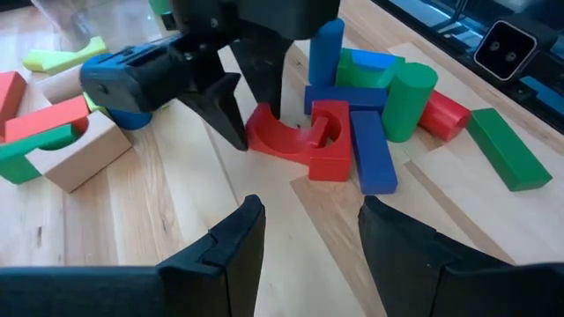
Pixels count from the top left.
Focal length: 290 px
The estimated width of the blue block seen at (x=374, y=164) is 26 mm.
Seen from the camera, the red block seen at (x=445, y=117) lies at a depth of 228 mm.
